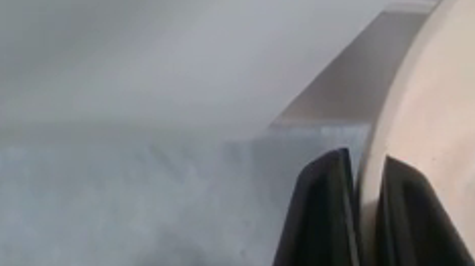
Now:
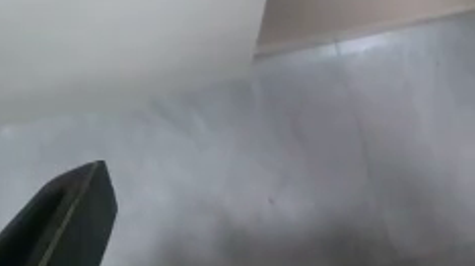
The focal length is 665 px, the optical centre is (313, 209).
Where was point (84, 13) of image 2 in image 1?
[166, 72]
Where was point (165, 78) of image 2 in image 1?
[186, 130]
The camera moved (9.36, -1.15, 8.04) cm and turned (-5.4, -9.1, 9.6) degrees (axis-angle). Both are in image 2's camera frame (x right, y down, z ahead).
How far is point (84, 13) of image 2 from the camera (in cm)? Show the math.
In image 1: (166, 72)
Lens distortion: small
Corrected for the turn = (166, 72) rotated by (5.4, 9.1, -9.6) degrees = (246, 28)
Disparity in x = 246 - 84 = 162 px
Pixels from centre = 246 - 313 = -67 px
Depth = (focal length · move right - pixels from centre · move ahead) / disparity = (665 · 9.36 - (-67) · 8.04) / 162 = (6224.4 - (-538.68)) / 162 = 6763.08 / 162 = 41.7 cm
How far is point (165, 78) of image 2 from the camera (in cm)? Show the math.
In image 1: (186, 130)
Lens distortion: small
Corrected for the turn = (186, 130) rotated by (5.4, 9.1, -9.6) degrees = (275, 81)
Disparity in x = 275 - 165 = 110 px
Pixels from centre = 275 - 313 = -38 px
Depth = (focal length · move right - pixels from centre · move ahead) / disparity = (665 · 9.36 - (-38) · 8.04) / 110 = (6224.4 - (-305.52)) / 110 = 6529.92 / 110 = 59.4 cm
